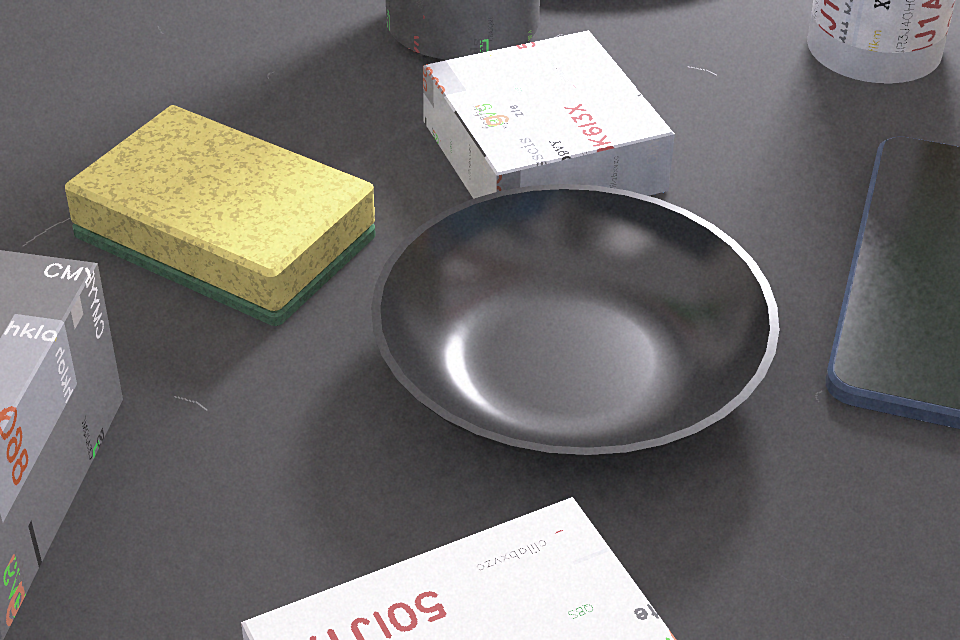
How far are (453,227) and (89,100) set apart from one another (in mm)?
186

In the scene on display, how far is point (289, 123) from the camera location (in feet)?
2.193

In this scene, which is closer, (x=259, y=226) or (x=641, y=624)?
(x=641, y=624)

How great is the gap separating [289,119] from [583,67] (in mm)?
120

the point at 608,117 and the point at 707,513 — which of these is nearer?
the point at 707,513

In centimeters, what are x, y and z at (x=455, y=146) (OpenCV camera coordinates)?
(-0.9, -6.6, 63.7)

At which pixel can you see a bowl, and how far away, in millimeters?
(575, 320), 576 millimeters

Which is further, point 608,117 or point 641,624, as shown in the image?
point 608,117

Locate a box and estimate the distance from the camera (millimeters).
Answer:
[546, 119], 624 millimeters

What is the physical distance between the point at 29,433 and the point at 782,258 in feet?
0.915

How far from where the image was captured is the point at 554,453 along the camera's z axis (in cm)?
49.9

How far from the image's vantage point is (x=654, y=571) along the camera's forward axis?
49.8 cm

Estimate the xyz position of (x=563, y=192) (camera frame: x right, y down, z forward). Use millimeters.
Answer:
(30, -46, 595)

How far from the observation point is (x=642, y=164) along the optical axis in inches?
24.51

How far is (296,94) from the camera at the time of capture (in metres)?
0.684

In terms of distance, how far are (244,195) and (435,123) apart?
3.81 inches

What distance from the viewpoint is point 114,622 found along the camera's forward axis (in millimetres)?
482

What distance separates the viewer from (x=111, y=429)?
54.0 centimetres

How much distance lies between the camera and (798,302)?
0.590 m
